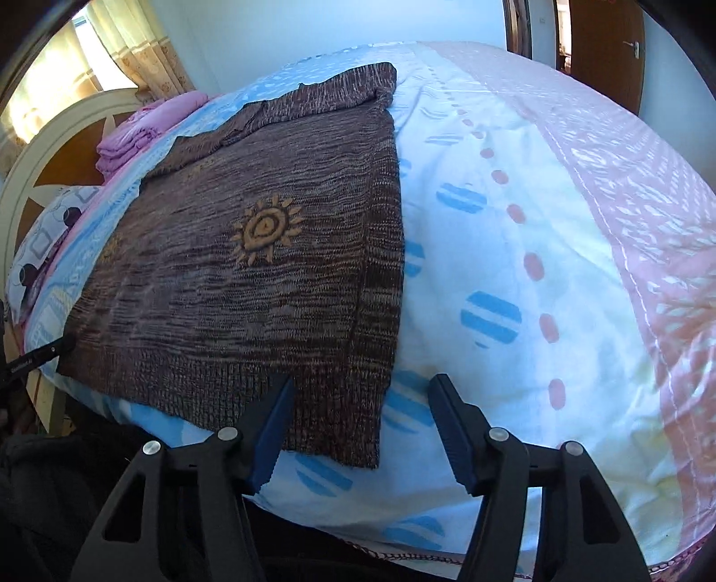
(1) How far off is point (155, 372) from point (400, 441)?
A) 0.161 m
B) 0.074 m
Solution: A) 0.161 m
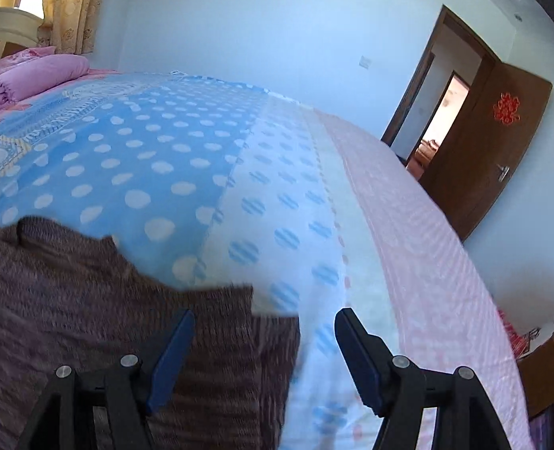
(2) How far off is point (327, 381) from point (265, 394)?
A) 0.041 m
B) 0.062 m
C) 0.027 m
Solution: B) 0.062 m
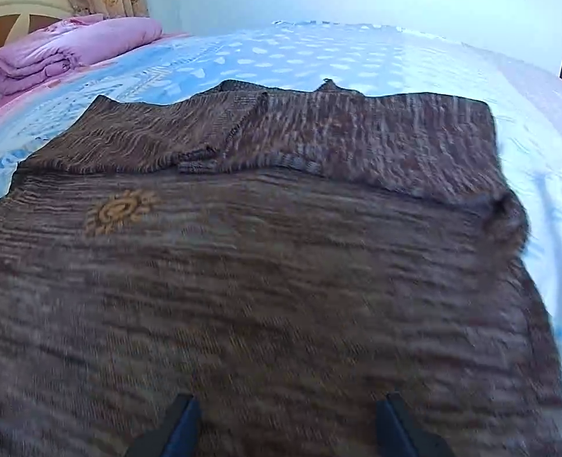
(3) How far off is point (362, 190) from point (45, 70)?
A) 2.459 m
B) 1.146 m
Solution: B) 1.146 m
